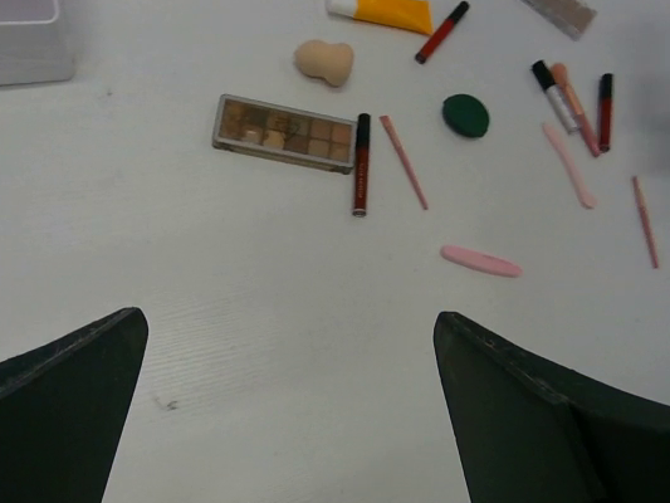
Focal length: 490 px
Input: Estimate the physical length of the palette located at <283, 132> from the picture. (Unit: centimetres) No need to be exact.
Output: Looks like 13 centimetres.
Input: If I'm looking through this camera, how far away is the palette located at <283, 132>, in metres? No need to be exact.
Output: Roughly 0.45 metres.
